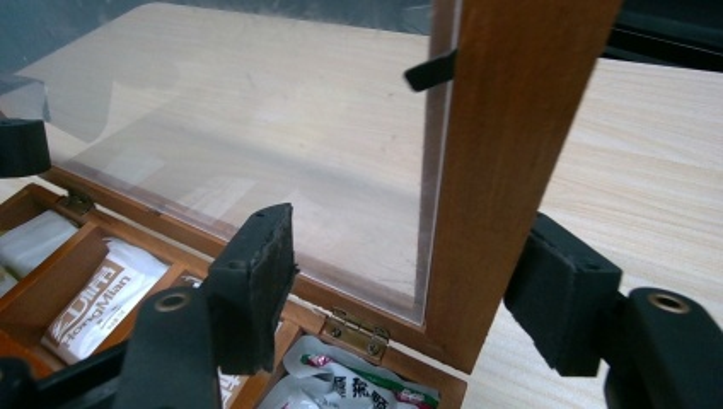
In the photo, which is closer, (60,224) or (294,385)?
(294,385)

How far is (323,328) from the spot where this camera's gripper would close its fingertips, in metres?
0.06

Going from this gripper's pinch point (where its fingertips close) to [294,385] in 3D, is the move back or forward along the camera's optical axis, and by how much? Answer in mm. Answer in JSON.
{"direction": "forward", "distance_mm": 24}

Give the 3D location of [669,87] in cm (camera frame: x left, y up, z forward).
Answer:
(-24.6, 9.3, 29.4)

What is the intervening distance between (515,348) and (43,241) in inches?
9.82

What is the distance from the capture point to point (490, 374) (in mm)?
174

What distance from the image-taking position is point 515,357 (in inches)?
7.01

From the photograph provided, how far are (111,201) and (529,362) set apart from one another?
22.9 centimetres

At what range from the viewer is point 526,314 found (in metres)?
0.08

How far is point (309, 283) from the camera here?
15.0cm

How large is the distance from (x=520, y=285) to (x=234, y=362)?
0.06 meters

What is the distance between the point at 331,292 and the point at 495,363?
0.304 ft

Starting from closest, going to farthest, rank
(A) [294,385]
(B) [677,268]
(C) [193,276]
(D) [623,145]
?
1. (A) [294,385]
2. (C) [193,276]
3. (B) [677,268]
4. (D) [623,145]

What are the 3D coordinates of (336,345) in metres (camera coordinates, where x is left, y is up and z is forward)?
(0.009, -0.053, 0.138)

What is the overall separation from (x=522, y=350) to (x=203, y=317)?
0.17 meters

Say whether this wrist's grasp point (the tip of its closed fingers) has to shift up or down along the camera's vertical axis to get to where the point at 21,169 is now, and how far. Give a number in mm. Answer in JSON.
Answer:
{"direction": "up", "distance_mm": 21}

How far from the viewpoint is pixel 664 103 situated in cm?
28.3

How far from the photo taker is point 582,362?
70 mm

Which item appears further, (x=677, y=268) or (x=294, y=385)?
(x=677, y=268)

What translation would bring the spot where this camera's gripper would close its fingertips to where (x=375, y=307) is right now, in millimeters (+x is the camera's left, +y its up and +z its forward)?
(3, -33, 28)

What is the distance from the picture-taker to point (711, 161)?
24.2 cm

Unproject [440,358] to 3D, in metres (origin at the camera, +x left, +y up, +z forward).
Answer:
(-0.027, -0.053, 0.126)

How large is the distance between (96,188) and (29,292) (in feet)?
0.19

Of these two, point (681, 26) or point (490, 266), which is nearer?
point (490, 266)

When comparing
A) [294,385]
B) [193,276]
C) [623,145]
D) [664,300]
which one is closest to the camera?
[664,300]

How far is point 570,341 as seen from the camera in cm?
6.9

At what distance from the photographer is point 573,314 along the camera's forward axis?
0.218 ft
